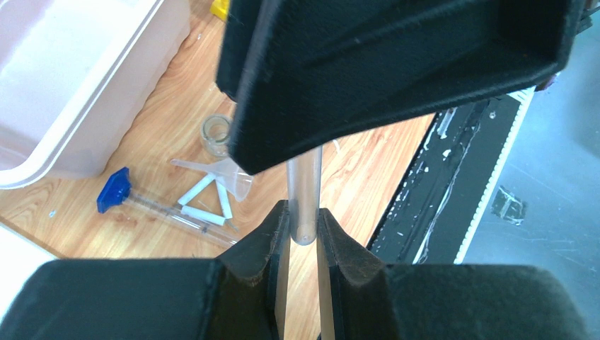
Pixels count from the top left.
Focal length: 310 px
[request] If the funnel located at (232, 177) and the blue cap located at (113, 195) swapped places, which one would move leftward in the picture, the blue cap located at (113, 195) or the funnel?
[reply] the funnel
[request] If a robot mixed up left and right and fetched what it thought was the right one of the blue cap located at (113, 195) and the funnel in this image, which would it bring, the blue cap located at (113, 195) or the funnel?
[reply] the blue cap
